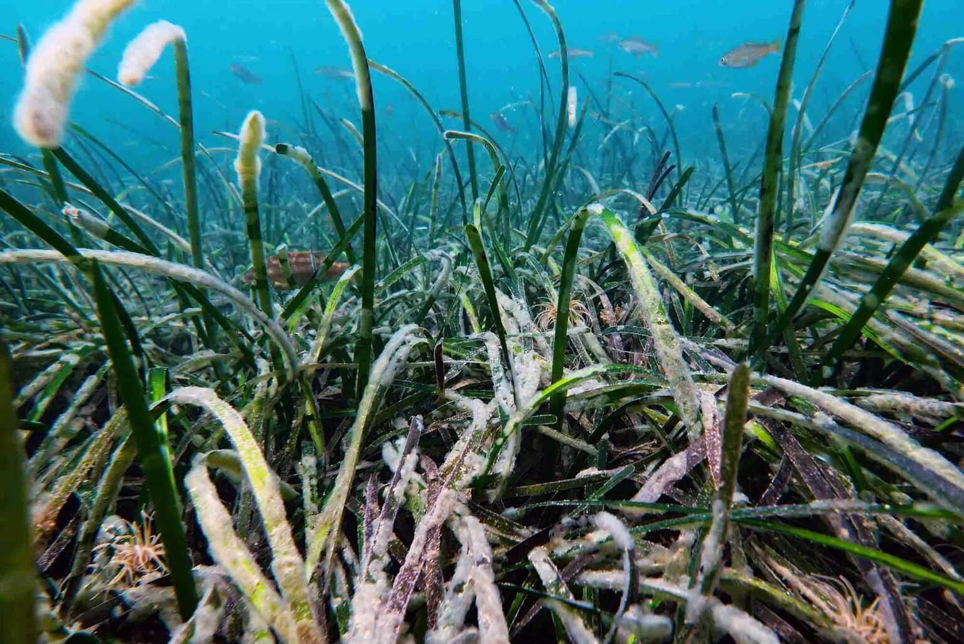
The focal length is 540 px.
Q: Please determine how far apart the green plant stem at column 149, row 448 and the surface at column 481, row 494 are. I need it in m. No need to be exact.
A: Straight line: 0.15 m.
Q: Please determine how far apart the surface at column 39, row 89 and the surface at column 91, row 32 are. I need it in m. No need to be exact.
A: Straight line: 0.02 m.
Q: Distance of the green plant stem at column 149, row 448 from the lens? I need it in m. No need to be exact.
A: About 0.19 m.
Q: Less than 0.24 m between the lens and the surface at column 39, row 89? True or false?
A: true
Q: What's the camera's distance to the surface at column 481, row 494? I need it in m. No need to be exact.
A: It's about 0.27 m away.
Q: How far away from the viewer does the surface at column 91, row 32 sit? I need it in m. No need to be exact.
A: Maybe 0.15 m.
